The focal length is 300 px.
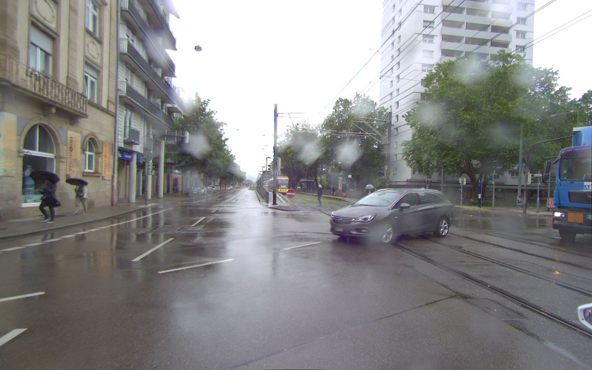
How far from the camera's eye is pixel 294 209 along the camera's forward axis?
65.0ft

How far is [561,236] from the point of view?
9.50m

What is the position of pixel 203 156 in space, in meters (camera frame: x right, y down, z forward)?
(-12.66, -4.00, 40.68)

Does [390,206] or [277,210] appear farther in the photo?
[277,210]

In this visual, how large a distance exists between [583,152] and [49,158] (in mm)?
20728

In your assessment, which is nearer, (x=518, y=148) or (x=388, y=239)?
(x=388, y=239)

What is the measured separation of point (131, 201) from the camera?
2244cm

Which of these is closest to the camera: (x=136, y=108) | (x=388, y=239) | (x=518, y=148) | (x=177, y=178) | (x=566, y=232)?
(x=388, y=239)

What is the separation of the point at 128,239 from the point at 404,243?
74.0 ft

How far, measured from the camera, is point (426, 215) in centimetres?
926

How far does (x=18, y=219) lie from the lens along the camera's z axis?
11.1m

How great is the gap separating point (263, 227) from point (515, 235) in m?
13.4

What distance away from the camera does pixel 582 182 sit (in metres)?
9.19

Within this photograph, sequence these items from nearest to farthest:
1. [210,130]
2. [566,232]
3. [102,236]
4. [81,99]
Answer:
1. [566,232]
2. [81,99]
3. [102,236]
4. [210,130]

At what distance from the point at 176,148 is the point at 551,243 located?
43242mm

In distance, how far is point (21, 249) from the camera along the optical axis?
38.6ft

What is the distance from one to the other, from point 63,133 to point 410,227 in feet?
51.7

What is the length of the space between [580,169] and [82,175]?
2184 centimetres

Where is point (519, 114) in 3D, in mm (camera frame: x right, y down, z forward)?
(25285, -8041, 34748)

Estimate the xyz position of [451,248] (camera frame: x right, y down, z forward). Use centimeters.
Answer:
(371, 143, 733)

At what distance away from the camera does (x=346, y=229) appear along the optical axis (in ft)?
28.1

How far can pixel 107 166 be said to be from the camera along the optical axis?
18837 mm

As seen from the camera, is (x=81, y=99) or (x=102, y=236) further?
(x=102, y=236)
